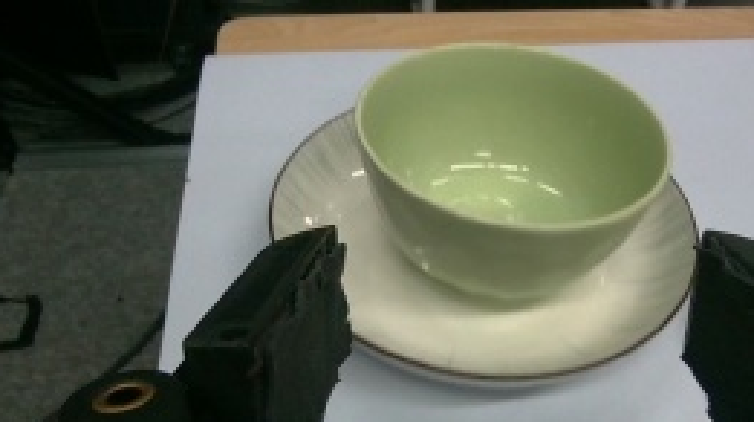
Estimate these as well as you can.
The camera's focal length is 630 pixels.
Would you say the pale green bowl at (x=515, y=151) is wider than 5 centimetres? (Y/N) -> Y
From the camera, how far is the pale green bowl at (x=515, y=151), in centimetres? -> 30.0 centimetres
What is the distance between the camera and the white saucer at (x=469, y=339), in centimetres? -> 24.4 centimetres
